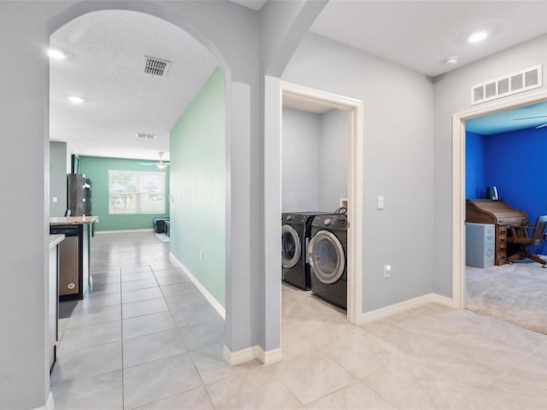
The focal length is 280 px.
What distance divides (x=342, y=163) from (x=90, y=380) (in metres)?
3.61

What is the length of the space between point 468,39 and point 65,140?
7.50m

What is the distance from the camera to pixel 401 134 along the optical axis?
9.27ft

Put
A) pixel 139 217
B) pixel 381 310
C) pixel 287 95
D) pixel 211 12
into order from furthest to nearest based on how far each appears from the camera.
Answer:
1. pixel 139 217
2. pixel 381 310
3. pixel 287 95
4. pixel 211 12

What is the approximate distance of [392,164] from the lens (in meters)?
2.76

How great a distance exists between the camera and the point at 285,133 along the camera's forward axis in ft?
13.8

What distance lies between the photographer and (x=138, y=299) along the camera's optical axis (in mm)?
3213

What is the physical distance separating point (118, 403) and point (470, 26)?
11.6 ft

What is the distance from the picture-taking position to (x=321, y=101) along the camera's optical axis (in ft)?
7.80

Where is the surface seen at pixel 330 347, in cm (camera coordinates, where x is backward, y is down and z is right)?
(-213, 109, 43)

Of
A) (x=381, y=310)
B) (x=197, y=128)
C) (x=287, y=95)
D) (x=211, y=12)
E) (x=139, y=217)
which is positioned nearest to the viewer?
(x=211, y=12)

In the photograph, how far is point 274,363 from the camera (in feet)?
6.28

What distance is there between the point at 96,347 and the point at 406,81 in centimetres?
367

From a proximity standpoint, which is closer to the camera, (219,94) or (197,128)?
(219,94)

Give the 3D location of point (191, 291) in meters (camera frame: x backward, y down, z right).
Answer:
(-3.45, 1.07, -1.01)

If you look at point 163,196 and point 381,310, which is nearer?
point 381,310

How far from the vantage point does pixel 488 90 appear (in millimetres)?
2635

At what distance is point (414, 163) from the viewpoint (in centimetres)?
293

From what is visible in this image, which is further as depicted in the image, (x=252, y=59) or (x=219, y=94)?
(x=219, y=94)

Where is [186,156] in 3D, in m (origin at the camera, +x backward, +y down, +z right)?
(-4.10, -0.72, -1.27)

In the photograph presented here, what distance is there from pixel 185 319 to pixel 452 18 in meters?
3.37

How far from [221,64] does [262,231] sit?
45.9 inches

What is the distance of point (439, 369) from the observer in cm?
184
